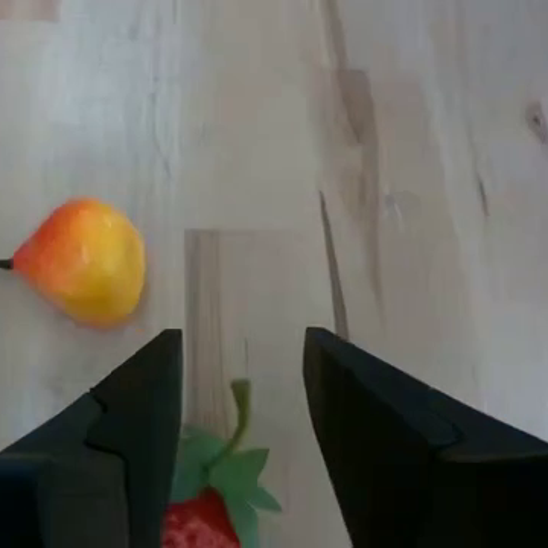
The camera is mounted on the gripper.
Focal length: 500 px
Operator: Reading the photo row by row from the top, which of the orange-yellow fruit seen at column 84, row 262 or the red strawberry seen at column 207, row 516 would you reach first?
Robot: the orange-yellow fruit
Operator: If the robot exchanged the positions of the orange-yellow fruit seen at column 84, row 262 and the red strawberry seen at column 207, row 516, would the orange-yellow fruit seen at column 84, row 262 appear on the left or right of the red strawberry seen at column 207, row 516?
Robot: right
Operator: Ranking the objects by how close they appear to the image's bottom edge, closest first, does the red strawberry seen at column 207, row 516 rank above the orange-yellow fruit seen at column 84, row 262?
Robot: yes
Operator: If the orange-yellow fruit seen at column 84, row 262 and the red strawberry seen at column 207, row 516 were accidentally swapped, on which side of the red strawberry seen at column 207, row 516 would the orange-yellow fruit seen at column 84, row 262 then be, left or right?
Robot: right
